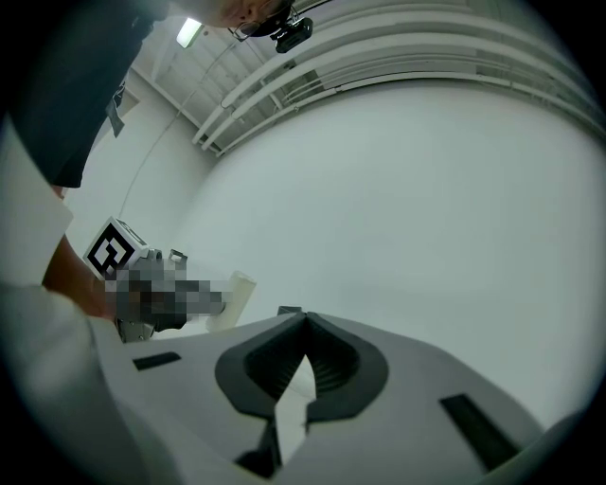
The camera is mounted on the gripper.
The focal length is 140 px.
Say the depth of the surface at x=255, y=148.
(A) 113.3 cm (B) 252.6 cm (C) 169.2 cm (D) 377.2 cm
A
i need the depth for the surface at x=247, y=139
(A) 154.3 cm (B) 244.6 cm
A
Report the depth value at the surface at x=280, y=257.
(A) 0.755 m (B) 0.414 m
B
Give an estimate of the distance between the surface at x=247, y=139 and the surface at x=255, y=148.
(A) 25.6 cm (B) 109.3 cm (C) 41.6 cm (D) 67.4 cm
D
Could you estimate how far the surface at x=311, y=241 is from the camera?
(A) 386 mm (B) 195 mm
A
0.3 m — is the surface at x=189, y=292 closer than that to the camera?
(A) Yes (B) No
A
